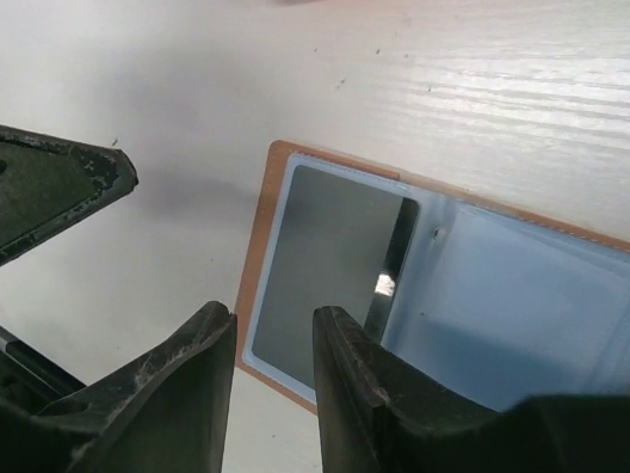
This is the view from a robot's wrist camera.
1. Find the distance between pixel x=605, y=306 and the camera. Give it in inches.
It's about 6.1 in away.
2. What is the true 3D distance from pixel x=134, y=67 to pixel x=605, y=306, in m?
I get 0.244 m.
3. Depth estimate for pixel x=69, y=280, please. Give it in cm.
Close to 31.9 cm.
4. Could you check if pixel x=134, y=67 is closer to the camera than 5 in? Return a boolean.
False
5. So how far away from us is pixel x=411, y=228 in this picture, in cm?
Pixel x=411, y=228 sits about 19.0 cm away.
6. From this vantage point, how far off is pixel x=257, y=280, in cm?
Close to 23.3 cm.
